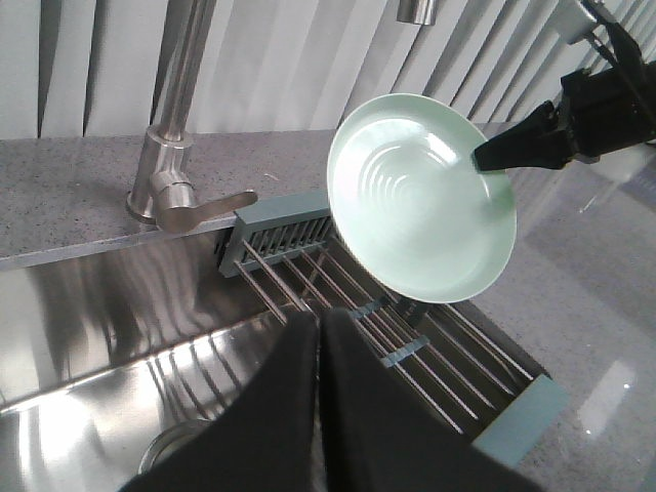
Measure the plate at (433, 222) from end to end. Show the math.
Actual size ≈ 17.9 cm
Edges: (365, 103), (474, 294)
Size in the image = sqrt((474 - 365)^2 + (294 - 103)^2) = 220 px
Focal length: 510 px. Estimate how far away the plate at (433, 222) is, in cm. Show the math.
Depth = focal length * actual size / size in the image = 510 * 17.9 / 220 = 41.5 cm
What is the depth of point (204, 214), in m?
0.472
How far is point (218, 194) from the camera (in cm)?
59.8
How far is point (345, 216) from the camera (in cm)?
39.8
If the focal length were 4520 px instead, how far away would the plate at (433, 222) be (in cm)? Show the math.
Depth = focal length * actual size / size in the image = 4520 * 17.9 / 220 = 367.8 cm
